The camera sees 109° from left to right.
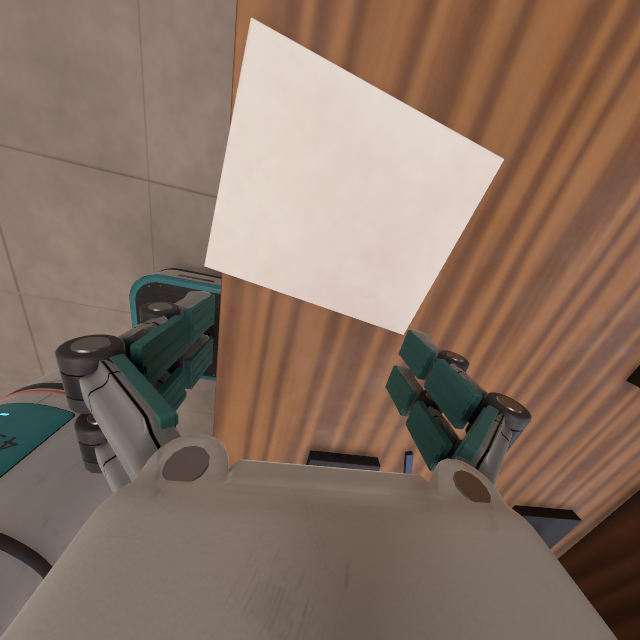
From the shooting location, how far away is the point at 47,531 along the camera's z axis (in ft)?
1.032

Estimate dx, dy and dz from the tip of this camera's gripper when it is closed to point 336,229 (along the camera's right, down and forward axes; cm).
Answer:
(2.9, -13.8, 15.6)

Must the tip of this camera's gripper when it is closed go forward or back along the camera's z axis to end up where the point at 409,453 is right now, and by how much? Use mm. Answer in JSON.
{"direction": "forward", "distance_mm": 332}

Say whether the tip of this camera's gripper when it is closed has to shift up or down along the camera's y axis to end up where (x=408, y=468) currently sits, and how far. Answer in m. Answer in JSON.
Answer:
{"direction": "down", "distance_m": 0.307}

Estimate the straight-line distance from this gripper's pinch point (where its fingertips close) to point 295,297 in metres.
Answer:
0.199

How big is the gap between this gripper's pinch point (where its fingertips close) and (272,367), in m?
0.259

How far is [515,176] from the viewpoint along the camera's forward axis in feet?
0.958

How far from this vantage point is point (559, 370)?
16.55 inches

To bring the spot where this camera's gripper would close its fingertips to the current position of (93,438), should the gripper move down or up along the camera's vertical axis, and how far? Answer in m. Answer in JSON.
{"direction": "down", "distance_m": 0.022}

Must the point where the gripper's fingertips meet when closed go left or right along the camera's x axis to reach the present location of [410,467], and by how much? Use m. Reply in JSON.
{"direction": "right", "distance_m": 0.204}

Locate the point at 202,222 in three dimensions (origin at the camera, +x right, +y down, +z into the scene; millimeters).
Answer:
(-508, -421, 978)

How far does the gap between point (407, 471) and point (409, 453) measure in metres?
0.053

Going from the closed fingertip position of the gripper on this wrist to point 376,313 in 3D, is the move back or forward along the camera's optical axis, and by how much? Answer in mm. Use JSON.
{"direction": "forward", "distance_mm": 206}

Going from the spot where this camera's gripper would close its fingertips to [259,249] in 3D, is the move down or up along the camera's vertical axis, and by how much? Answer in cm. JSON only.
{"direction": "up", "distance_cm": 11.3}

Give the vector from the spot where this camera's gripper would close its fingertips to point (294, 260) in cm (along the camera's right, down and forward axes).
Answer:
(-2.9, -10.0, 16.9)

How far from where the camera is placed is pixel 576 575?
0.671m

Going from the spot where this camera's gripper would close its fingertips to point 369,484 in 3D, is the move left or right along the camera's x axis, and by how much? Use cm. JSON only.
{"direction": "right", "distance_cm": 1.8}

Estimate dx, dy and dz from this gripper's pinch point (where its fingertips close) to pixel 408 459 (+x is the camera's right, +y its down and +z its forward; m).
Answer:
(0.195, 0.280, 0.334)

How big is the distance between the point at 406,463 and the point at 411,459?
15mm
